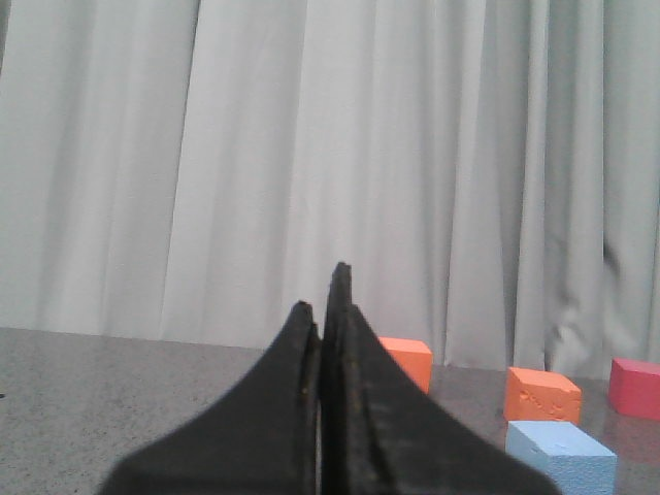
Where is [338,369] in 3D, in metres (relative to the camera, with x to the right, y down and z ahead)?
(0.001, 0.028, 0.097)

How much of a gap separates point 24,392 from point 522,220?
69.7cm

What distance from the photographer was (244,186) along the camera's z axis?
784mm

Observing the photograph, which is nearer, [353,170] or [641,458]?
[641,458]

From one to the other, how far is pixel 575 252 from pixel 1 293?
887 millimetres

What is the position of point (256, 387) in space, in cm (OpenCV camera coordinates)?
(-1.2, 2.6, 8.0)

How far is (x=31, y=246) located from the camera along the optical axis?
774mm

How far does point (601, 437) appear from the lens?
1.893 ft

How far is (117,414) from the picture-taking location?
0.515m

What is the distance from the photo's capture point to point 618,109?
806 mm

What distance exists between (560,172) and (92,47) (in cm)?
75.4

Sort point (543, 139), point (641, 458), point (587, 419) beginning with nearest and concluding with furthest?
point (641, 458), point (587, 419), point (543, 139)

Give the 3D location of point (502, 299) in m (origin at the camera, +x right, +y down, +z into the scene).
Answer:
(0.268, 0.117, 0.791)

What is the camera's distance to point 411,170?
0.785 m

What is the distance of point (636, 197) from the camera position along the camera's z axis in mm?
798

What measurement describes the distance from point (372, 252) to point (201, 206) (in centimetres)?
27.4

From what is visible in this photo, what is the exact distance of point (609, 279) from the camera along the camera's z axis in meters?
0.817

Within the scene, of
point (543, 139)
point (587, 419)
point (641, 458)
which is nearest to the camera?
point (641, 458)

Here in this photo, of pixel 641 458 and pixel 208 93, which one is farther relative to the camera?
pixel 208 93

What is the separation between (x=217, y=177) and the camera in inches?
30.77

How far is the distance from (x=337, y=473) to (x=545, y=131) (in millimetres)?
788

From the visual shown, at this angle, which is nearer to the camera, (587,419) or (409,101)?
(587,419)

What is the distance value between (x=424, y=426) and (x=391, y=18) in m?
0.784
